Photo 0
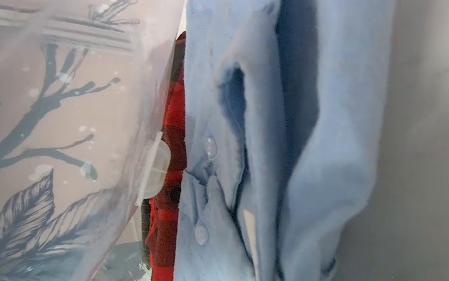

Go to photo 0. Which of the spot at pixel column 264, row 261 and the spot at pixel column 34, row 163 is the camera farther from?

Between the spot at pixel column 264, row 261 and the spot at pixel column 34, row 163, the greater distance from the camera belongs to the spot at pixel column 34, row 163.

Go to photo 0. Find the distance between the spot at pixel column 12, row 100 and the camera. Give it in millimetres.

The z-distance from the camera to the spot at pixel column 12, row 100 is 692 millimetres.

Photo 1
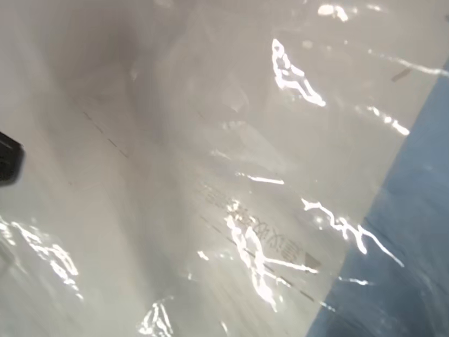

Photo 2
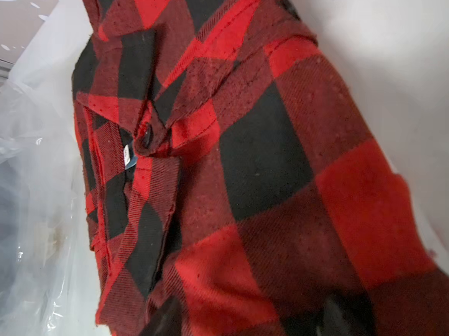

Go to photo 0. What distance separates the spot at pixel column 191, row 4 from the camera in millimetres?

The camera's distance to the spot at pixel column 191, row 4 comes out to 202 millimetres.

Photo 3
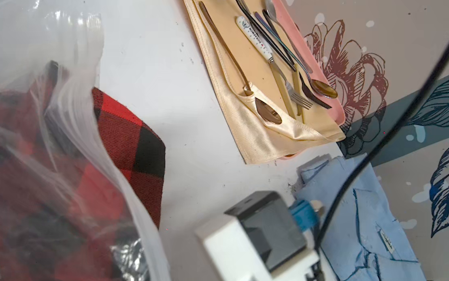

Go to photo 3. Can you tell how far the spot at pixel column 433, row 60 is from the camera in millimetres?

The camera's distance to the spot at pixel column 433, row 60 comes out to 506 millimetres.

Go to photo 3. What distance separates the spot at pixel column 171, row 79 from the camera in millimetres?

The spot at pixel column 171, row 79 is at a depth of 334 millimetres.

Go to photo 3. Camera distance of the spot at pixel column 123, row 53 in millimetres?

The depth of the spot at pixel column 123, row 53 is 300 millimetres.

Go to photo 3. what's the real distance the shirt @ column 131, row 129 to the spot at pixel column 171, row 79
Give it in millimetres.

Measured in 3D, the distance from the shirt @ column 131, row 129 to the spot at pixel column 171, row 79 is 118 millimetres.

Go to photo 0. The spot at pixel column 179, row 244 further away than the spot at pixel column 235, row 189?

yes

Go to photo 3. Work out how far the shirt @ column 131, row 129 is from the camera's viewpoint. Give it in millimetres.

Relative to the camera, the shirt @ column 131, row 129 sits at a depth of 233 millimetres.

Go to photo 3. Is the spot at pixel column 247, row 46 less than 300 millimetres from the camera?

no

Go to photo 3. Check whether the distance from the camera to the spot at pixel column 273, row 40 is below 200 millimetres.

no

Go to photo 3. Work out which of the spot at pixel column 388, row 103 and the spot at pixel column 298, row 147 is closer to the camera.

Of the spot at pixel column 388, row 103 and the spot at pixel column 298, row 147, the lower depth value goes to the spot at pixel column 298, row 147.

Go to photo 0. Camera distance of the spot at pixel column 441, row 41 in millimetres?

The spot at pixel column 441, row 41 appears at a camera distance of 65 millimetres.

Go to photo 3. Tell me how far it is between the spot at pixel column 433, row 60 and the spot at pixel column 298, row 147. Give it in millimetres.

Measured in 3D, the distance from the spot at pixel column 433, row 60 to the spot at pixel column 298, row 147 is 254 millimetres.

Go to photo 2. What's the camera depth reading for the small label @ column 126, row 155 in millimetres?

Measured from the camera, the small label @ column 126, row 155 is 185 millimetres away.

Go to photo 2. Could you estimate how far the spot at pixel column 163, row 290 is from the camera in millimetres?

From the lens, the spot at pixel column 163, row 290 is about 129 millimetres away.

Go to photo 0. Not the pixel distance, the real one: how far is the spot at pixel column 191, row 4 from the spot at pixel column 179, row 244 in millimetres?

Taking depth into account, the spot at pixel column 191, row 4 and the spot at pixel column 179, row 244 are 156 millimetres apart.

